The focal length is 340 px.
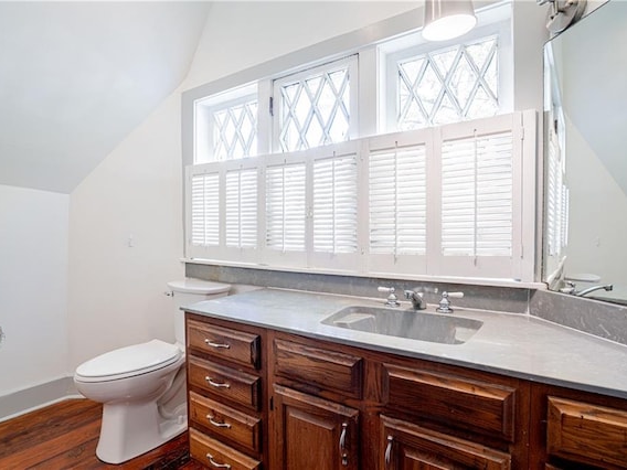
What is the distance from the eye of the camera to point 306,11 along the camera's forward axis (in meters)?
1.90

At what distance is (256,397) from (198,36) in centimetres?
237

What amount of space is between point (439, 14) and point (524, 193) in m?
0.72

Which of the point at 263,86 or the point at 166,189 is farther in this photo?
the point at 166,189

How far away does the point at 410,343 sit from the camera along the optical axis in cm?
104

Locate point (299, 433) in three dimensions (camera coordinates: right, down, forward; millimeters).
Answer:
(-48, 709, 1215)

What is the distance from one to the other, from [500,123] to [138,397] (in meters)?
2.18

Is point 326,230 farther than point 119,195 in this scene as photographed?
No

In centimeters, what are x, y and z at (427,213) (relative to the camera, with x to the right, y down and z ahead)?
(51, -10, 148)

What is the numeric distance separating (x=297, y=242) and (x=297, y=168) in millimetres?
418

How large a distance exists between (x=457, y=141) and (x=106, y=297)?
2514 mm

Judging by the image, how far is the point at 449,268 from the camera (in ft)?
4.75

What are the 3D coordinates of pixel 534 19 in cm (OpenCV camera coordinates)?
(87, -85, 130)

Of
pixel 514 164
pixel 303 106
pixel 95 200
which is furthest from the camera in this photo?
pixel 95 200

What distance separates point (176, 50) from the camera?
2.32 m

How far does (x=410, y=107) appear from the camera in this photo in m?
1.66

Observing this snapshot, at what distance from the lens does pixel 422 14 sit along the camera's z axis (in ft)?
4.96

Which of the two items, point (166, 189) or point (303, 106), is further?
point (166, 189)

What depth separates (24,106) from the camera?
194 centimetres

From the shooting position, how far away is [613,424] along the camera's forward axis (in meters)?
0.72

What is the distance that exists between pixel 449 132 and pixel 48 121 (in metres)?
2.27

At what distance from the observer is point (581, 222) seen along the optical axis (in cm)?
120

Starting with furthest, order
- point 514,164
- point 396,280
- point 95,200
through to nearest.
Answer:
1. point 95,200
2. point 396,280
3. point 514,164
